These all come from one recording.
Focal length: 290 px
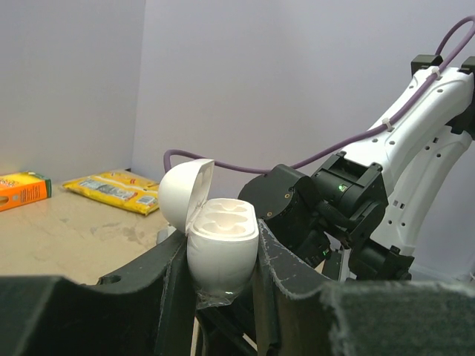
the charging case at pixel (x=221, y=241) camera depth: 10 cm.
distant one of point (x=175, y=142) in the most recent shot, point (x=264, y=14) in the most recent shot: Point (x=175, y=142) in the most recent shot.
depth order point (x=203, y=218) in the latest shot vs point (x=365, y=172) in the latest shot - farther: Point (x=365, y=172) in the latest shot.
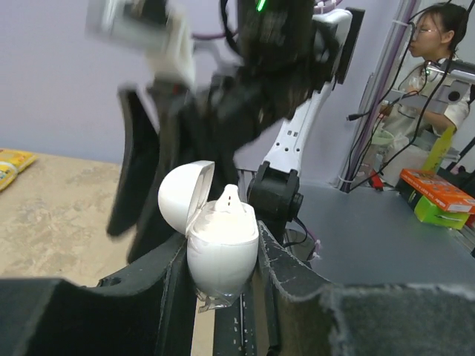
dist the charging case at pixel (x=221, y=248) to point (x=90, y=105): 73 cm.
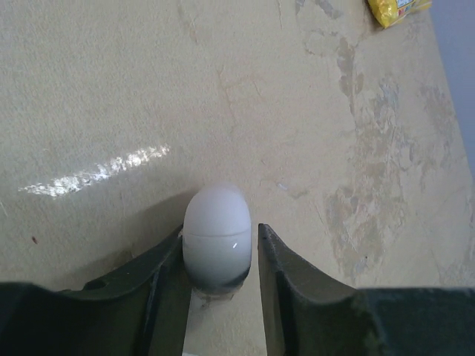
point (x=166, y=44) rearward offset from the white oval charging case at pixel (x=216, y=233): 5 cm.
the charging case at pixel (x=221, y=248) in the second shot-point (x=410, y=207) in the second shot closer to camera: The charging case at pixel (x=221, y=248) in the second shot.
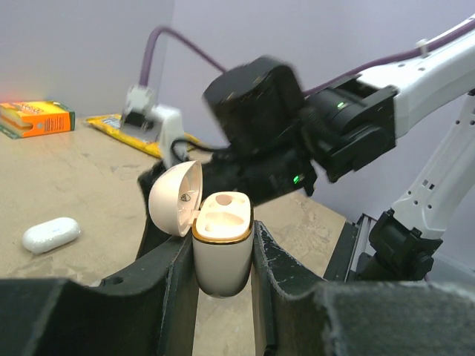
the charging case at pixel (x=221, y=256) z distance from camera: 10 cm.
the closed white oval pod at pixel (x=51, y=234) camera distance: 37 cm.
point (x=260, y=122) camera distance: 22 cm.
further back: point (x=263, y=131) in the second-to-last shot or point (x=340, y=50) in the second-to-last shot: Point (x=340, y=50) in the second-to-last shot.
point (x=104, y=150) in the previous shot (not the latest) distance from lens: 13 cm.
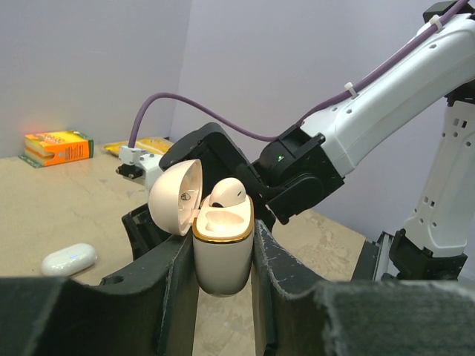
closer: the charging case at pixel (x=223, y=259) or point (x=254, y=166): The charging case at pixel (x=223, y=259).
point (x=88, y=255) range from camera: 39 cm.
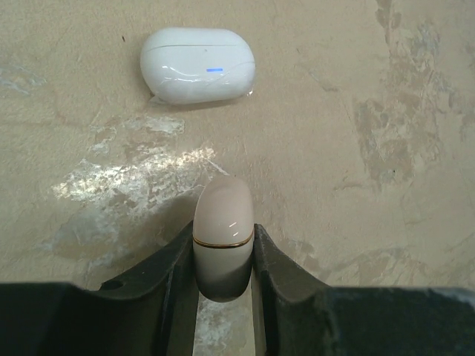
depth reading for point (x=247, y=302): 17 cm.
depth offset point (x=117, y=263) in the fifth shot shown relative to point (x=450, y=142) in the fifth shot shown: 9 cm.
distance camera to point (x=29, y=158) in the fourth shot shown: 53 cm.
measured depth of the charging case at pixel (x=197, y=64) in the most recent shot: 15 cm.
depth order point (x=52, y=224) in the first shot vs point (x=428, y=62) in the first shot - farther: Point (x=52, y=224) in the first shot.
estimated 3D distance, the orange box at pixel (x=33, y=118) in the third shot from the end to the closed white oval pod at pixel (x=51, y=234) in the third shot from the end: 34 cm.
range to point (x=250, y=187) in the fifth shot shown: 28 cm.
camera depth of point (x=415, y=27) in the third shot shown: 39 cm.
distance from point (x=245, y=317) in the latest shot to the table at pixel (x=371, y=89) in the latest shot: 22 cm.
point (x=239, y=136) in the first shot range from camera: 83 cm.
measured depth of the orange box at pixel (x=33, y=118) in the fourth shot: 58 cm.
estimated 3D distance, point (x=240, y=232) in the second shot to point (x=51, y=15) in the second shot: 75 cm.
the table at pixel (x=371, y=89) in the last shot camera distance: 26 cm.
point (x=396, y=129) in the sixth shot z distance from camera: 27 cm.
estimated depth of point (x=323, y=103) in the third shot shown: 24 cm.
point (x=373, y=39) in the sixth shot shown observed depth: 27 cm.
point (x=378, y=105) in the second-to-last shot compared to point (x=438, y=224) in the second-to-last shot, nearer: Point (x=378, y=105) in the second-to-last shot.
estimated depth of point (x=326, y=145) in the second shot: 77 cm.
